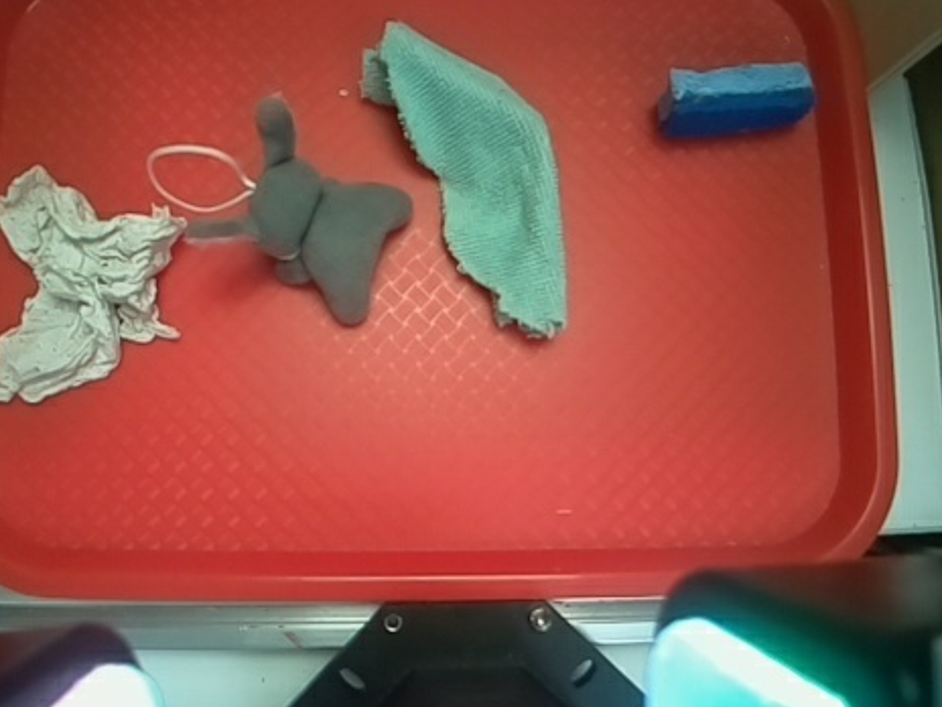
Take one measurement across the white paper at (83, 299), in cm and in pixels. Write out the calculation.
Actual span ≈ 7.9 cm
Edges: (83, 194), (83, 384)
Span in pixels = 384 - 194 = 190 px
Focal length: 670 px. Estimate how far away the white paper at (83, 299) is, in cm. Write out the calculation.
Distance from the camera = focal length × actual span / span in pixels = 670 × 7.9 / 190 = 27.9 cm
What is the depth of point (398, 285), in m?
0.281
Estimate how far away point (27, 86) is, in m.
0.284
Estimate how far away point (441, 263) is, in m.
0.282
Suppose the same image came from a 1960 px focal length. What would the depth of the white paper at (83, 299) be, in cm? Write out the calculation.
Distance from the camera = focal length × actual span / span in pixels = 1960 × 7.9 / 190 = 81.5 cm
